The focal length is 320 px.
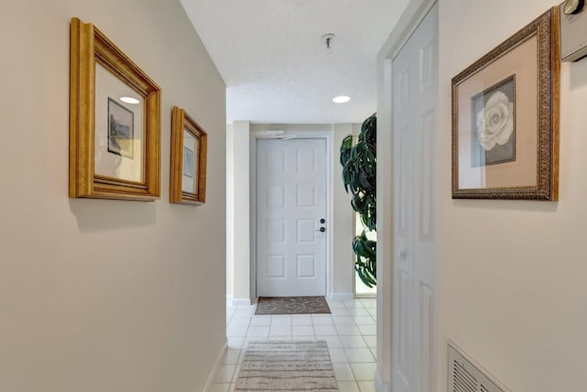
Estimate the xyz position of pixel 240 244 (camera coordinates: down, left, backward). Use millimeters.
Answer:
(603, 664, -3938)

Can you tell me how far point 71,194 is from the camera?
761 mm

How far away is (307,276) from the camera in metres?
4.28

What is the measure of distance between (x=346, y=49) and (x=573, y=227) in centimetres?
175

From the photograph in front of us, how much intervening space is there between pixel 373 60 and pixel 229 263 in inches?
122

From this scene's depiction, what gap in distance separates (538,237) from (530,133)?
0.25 meters

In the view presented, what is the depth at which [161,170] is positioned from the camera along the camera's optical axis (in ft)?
4.44

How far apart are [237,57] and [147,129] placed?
125 cm

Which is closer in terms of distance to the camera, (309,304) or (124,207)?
(124,207)

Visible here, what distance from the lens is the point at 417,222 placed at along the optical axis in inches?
65.8

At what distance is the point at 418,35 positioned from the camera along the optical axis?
1.62 metres

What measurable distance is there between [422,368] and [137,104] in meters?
1.73

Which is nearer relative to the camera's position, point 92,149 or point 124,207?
point 92,149

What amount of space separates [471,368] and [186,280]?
1340mm

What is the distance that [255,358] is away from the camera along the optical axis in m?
2.60

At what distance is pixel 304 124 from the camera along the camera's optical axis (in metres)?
4.11

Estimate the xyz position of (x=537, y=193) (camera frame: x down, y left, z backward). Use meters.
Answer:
(-0.01, -0.56, -0.74)

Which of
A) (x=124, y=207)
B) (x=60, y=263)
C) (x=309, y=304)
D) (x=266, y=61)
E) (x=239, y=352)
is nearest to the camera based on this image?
(x=60, y=263)

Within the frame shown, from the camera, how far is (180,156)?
5.00 ft

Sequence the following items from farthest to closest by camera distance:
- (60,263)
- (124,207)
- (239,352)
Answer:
(239,352) → (124,207) → (60,263)

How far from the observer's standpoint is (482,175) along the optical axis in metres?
0.95

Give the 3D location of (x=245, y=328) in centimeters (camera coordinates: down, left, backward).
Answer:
(135, 49, -325)

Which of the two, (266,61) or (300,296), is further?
(300,296)
